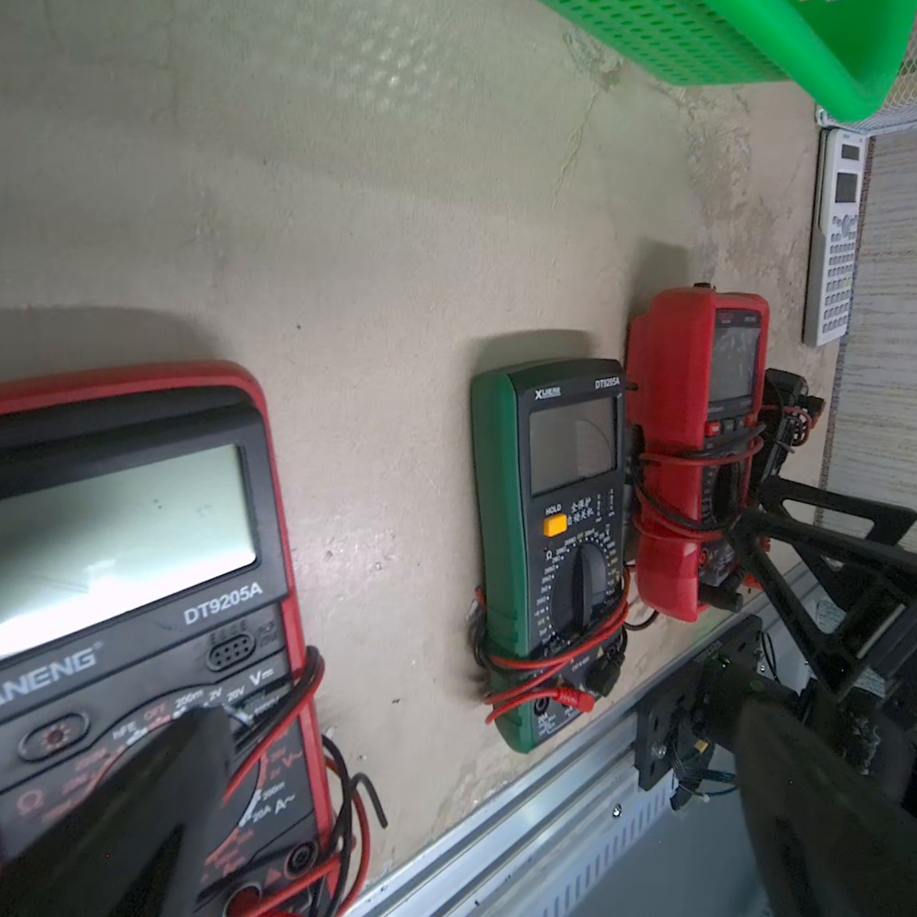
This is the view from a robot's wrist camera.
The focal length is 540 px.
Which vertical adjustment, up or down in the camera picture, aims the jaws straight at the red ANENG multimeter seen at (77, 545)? up
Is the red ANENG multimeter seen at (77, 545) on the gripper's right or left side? left
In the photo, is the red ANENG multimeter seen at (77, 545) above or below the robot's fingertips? above
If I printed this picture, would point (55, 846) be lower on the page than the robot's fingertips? yes
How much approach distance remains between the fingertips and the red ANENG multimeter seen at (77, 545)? 3.5 cm
